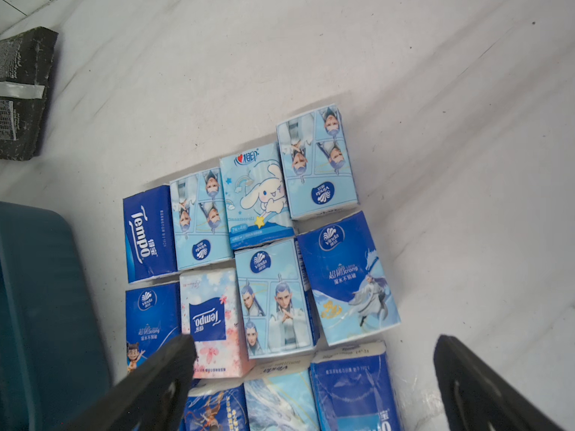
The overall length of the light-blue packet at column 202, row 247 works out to 7.3 cm.
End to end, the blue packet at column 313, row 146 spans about 7.5 cm.
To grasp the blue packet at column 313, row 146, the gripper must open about 5.1 cm.
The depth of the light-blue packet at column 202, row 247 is 20.4 cm.
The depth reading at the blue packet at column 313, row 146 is 19.1 cm.
